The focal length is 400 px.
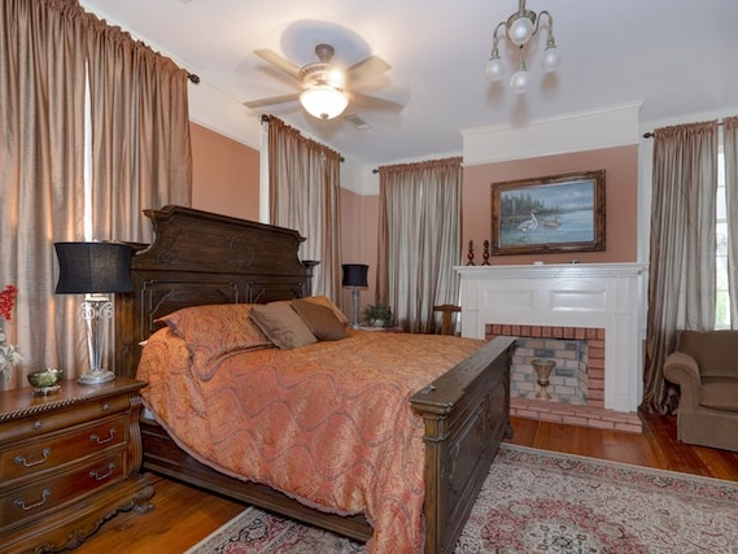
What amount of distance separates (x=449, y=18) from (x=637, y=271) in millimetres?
2788

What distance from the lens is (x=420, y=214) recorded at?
17.3 feet

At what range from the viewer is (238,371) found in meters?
2.23

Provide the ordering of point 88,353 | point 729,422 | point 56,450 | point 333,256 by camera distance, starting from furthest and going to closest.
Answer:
1. point 333,256
2. point 729,422
3. point 88,353
4. point 56,450

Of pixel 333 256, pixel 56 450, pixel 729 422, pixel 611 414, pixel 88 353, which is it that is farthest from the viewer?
pixel 333 256

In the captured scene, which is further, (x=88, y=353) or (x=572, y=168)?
(x=572, y=168)

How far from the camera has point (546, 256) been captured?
4.29 meters

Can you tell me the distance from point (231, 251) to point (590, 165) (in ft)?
11.9

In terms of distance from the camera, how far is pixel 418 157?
5.43 metres

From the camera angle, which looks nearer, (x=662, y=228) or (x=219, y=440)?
(x=219, y=440)

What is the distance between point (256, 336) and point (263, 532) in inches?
44.4

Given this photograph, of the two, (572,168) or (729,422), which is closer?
(729,422)

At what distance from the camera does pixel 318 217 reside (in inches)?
189

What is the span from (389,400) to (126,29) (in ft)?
10.1

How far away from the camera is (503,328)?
4297mm

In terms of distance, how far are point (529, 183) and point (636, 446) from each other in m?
2.68

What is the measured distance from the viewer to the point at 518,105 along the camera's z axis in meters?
3.95

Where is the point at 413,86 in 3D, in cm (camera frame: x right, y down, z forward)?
(40, -170, 354)

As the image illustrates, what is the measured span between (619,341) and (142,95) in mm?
4537

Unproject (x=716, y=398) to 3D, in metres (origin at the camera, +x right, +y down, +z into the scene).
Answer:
(2.76, 0.97, 3.10)

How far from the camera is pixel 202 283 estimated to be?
3.01m

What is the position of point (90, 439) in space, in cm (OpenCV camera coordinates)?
(-140, 82, 204)

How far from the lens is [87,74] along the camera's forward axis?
8.37ft
